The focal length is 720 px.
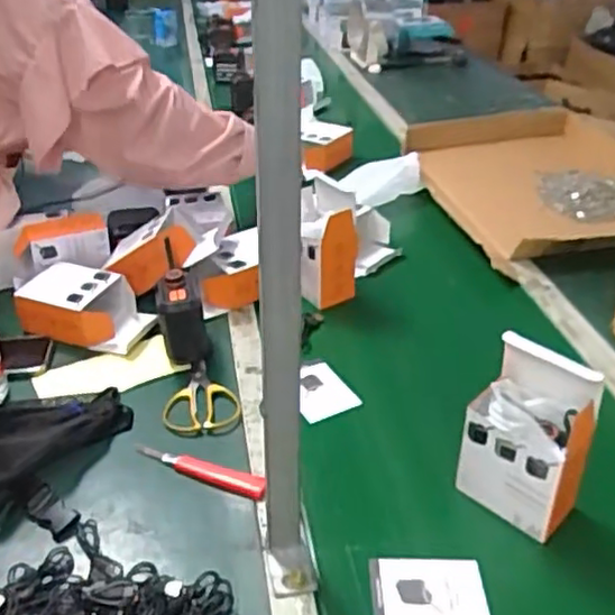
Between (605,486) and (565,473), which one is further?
(605,486)

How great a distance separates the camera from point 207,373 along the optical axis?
90.9 cm

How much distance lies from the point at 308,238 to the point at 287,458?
42.9 cm

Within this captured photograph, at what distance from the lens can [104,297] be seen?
100.1 centimetres

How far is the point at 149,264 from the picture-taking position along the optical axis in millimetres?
1005

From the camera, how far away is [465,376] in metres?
0.882

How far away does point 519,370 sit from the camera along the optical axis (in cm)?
70.5

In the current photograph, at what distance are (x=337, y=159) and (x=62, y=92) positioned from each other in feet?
2.195

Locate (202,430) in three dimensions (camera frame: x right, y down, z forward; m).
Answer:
(-0.119, 0.138, 0.819)

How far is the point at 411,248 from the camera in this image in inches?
46.69

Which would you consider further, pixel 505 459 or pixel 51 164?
pixel 51 164

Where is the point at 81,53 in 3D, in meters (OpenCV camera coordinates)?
(-0.315, -0.354, 0.970)

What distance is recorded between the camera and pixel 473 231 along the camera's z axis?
1.191m

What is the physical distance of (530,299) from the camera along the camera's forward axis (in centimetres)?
104.6

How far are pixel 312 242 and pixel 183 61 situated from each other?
1.536 meters

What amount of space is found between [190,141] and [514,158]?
0.794m

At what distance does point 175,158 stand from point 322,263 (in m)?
0.296

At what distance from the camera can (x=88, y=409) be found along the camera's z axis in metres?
0.813

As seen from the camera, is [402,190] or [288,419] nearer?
[288,419]

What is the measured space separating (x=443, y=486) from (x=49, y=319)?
534 mm

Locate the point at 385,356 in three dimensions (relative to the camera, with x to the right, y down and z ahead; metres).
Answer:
(0.099, 0.062, 0.941)

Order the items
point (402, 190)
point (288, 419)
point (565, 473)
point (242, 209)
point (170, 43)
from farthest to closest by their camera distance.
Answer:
1. point (170, 43)
2. point (402, 190)
3. point (242, 209)
4. point (565, 473)
5. point (288, 419)

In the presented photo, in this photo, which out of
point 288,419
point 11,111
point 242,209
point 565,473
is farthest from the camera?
point 242,209
